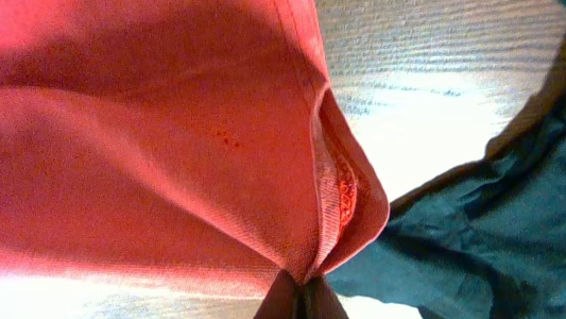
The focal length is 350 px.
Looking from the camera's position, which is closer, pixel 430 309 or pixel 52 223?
pixel 52 223

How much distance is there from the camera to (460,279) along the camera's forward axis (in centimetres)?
21.6

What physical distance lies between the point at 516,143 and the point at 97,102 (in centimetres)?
23.7

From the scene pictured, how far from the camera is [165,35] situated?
0.168 metres

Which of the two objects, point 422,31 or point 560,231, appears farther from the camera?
point 560,231

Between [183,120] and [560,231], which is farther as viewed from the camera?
[560,231]

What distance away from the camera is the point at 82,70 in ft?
0.578

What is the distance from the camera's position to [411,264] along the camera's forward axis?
22.1cm

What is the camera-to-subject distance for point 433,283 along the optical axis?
221mm

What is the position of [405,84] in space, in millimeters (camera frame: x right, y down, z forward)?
(65, -40, 181)

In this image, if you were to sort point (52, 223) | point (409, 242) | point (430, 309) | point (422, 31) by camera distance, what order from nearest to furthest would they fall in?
point (422, 31), point (52, 223), point (409, 242), point (430, 309)

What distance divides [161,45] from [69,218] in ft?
0.342

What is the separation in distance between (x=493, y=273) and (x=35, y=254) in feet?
0.891

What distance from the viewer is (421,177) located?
0.210m

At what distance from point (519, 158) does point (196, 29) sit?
195 mm

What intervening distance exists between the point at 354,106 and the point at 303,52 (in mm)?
42

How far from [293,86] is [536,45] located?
0.423 feet

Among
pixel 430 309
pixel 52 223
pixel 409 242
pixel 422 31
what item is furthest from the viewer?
pixel 430 309

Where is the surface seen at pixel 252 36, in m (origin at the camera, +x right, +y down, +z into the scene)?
(-0.015, -0.059, 0.167)

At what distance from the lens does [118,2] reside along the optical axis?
0.529 feet

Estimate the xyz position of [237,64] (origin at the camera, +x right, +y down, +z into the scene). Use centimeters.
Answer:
(-2.2, -4.7, 17.1)

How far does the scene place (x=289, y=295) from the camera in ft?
0.248

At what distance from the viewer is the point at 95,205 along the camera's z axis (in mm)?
185
